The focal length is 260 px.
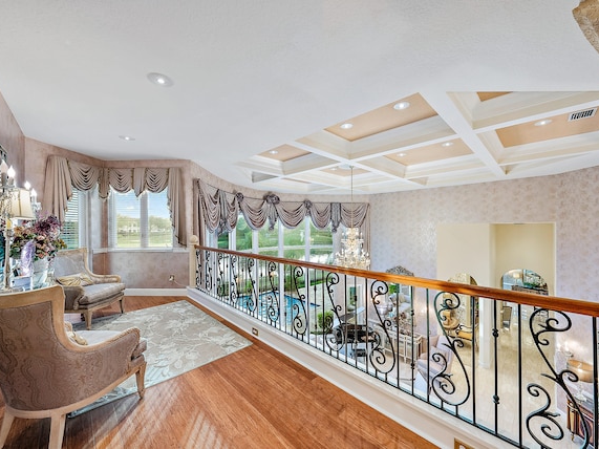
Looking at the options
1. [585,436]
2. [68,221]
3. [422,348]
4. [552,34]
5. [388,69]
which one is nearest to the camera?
[585,436]

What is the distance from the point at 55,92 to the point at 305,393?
3737mm

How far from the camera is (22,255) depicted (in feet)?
8.36

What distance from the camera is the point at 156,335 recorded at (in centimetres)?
326

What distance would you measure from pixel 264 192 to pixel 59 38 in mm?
5945

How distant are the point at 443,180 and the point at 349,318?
4.68m

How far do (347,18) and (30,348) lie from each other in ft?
8.75

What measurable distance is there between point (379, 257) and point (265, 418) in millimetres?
7463

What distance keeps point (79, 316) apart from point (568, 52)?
6.22 m

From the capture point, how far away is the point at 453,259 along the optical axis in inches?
280

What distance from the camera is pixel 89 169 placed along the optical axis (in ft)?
15.5

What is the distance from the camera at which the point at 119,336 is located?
186 cm

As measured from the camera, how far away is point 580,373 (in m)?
4.55

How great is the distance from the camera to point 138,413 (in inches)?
75.8

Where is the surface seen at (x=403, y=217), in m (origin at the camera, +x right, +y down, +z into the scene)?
(3.19, -0.21, 8.14)

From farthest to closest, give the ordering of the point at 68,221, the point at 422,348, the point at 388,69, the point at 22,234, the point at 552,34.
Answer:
the point at 422,348, the point at 68,221, the point at 22,234, the point at 388,69, the point at 552,34

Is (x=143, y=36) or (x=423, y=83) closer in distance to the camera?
(x=143, y=36)

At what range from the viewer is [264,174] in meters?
6.24

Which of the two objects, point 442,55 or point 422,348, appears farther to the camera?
point 422,348

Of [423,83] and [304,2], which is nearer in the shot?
[304,2]

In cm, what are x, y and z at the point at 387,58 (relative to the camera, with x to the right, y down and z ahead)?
(66, -125, 198)

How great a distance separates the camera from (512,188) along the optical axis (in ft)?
19.9

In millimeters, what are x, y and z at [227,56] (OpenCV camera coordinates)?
(-558, -1296, 2009)
